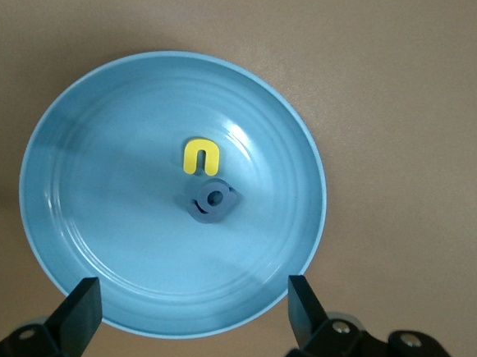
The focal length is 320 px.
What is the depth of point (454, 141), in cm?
22.4
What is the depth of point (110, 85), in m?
0.192
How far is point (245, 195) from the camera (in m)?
0.223
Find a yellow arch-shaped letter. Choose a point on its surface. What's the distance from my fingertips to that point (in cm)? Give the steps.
Where the fingertips would meet: at (195, 280), depth ≈ 16.4 cm
Yellow arch-shaped letter: at (194, 146), depth ≈ 20.8 cm
Ahead = object depth - fingertip depth = 20.8 - 16.4 = 4.4 cm
Right of the fingertips ≈ -0.3 cm
Down from the fingertips ≈ -7.2 cm
Distance = sqrt(ahead^2 + right^2 + down^2) = sqrt(4.4^2 + (-0.3)^2 + (-7.2)^2) = 8.4 cm
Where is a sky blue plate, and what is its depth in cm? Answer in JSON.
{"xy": [107, 191], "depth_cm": 21.8}
